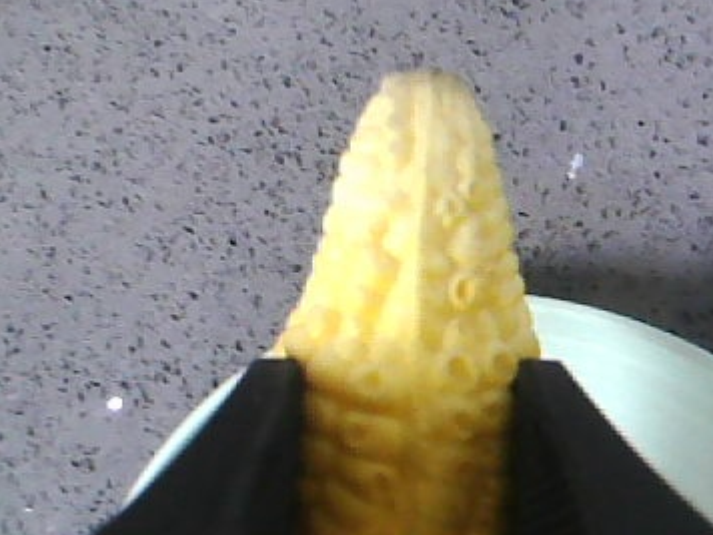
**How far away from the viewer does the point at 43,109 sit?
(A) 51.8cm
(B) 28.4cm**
B

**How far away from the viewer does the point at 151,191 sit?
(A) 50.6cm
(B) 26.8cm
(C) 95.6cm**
B

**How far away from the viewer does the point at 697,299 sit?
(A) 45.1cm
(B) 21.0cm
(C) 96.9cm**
B

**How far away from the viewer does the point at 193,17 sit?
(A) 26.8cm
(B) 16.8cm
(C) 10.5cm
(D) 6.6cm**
A

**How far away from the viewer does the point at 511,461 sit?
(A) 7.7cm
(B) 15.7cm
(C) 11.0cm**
C

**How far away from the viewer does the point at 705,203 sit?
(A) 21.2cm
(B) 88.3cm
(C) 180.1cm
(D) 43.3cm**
A

